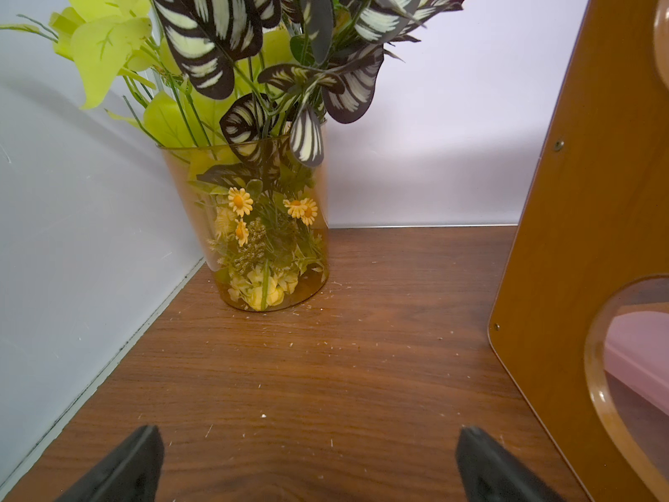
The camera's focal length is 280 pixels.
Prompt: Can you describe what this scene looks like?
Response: A clear amber container holding artificial-looking flowers and leaves stands on a dark reddish-brown wood-grain surface near pale walls. On the right is an orange-brown wooden panel with rounded cutouts, and something pink shows through one of them. The surface has small specks of debris on it.

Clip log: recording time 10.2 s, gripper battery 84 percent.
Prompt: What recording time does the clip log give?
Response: The clip log gives a recording time of 10.2 s.

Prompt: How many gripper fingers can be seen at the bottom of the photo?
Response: There are two gripper fingers at the bottom of the photo.

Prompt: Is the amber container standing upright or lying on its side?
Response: Standing upright

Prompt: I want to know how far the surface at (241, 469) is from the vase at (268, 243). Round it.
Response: Approximately 18 centimetres

